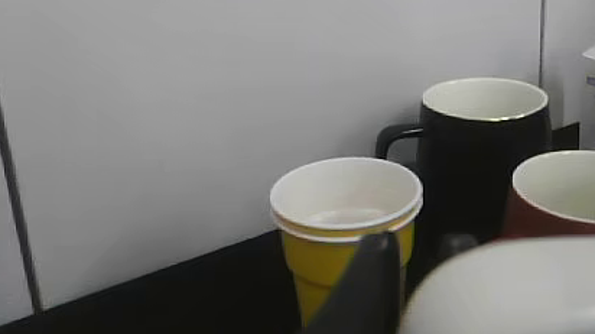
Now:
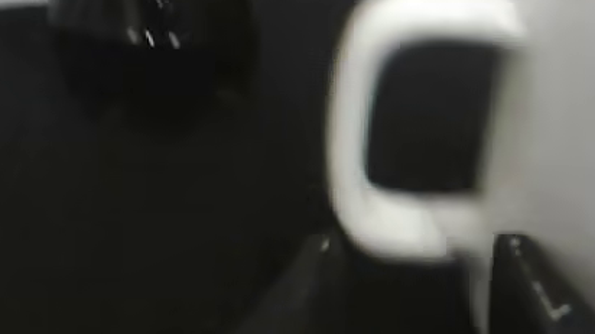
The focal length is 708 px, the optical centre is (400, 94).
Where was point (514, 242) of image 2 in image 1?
on the gripper
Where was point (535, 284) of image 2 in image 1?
on the gripper
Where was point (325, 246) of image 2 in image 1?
on the gripper
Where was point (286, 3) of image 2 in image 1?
out of view
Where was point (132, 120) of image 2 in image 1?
out of view
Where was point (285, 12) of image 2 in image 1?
out of view
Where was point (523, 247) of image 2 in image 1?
on the gripper
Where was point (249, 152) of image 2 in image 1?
out of view
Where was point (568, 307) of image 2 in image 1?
on the gripper
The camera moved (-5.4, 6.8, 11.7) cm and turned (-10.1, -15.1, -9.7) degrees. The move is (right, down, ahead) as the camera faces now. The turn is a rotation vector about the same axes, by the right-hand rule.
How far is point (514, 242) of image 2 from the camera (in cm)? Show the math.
Match in image 1: it moves with the camera, so can't triangulate
Estimated depth ~ 11.1 cm
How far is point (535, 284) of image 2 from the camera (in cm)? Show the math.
Match in image 1: it moves with the camera, so can't triangulate
Estimated depth ~ 9.7 cm
